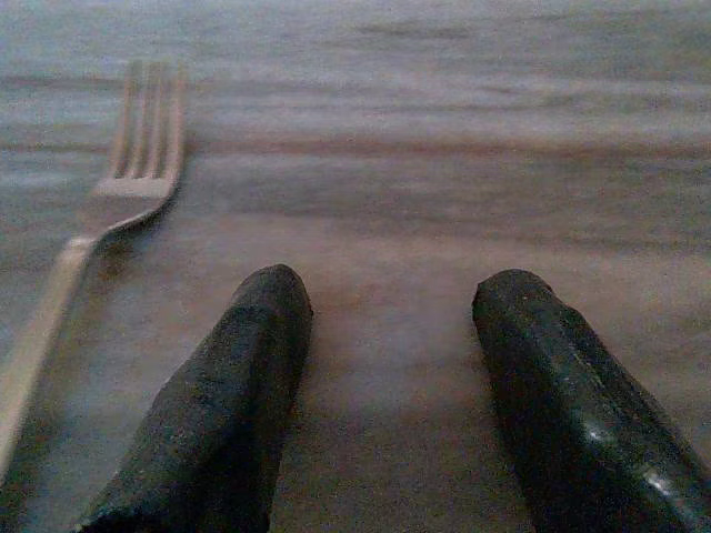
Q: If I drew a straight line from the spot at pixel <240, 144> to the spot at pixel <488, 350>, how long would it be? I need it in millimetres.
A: 91 millimetres
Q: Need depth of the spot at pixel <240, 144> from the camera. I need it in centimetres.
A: 13.3 centimetres
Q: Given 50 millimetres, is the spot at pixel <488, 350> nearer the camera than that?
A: no
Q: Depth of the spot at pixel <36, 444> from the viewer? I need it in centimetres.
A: 8.8 centimetres
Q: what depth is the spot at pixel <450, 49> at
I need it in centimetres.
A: 15.8 centimetres
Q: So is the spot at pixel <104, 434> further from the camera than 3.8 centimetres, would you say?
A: yes
